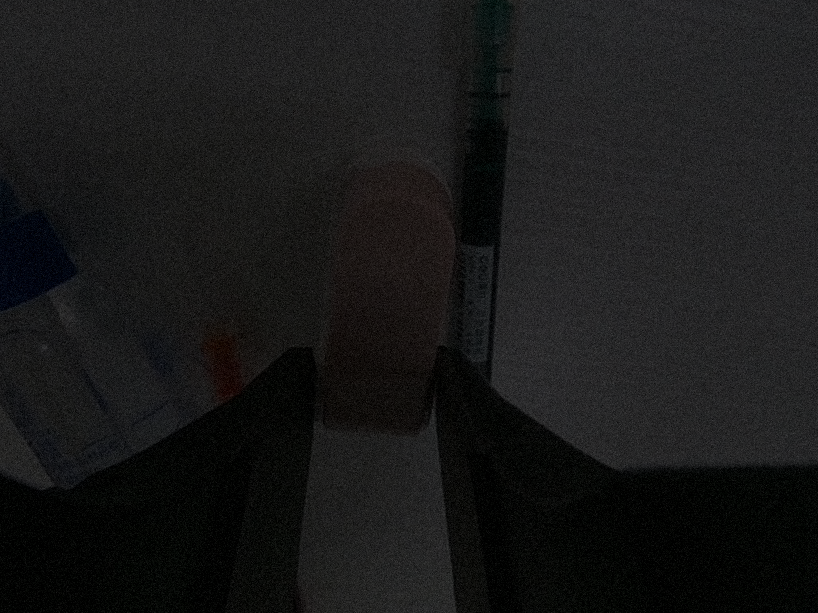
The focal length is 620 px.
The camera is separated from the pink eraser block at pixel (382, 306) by 10.9cm.
